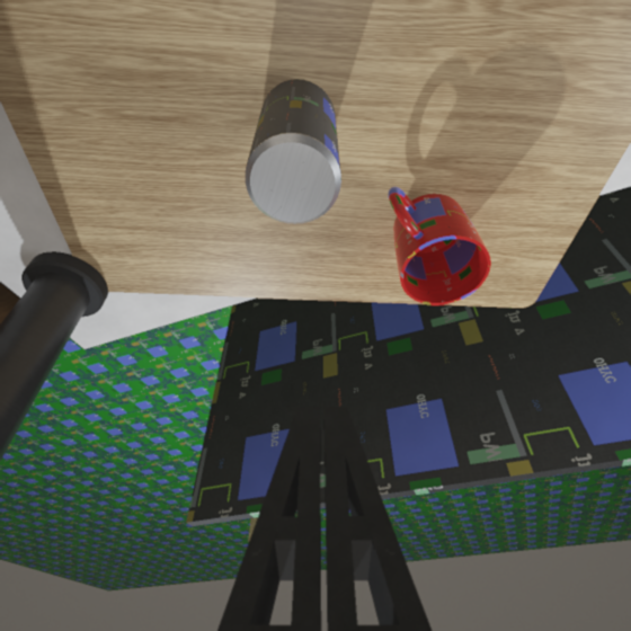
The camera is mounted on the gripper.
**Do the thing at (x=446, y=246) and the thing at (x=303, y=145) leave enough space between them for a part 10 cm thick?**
No

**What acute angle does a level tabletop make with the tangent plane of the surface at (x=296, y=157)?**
0 deg

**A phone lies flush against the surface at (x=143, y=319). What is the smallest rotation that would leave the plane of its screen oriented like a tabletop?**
0 deg

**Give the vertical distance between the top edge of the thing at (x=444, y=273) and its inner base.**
8 cm

